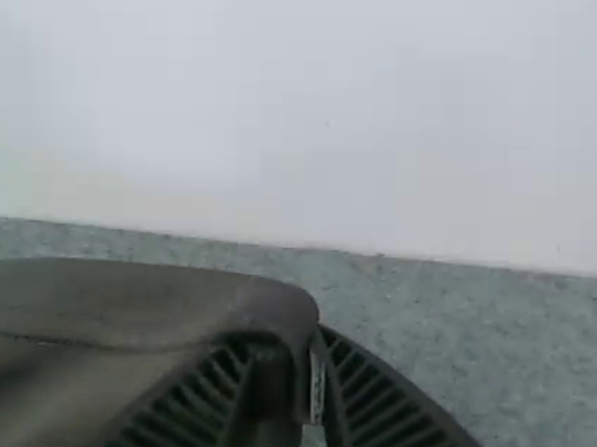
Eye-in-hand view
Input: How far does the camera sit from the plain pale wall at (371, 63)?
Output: Somewhere near 44 centimeters.
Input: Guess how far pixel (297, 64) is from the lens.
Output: That's 45 centimeters.
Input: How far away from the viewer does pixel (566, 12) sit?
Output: Around 41 centimeters.
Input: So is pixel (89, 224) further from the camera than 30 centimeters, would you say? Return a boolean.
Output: True
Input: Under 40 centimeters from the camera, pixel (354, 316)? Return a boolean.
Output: False
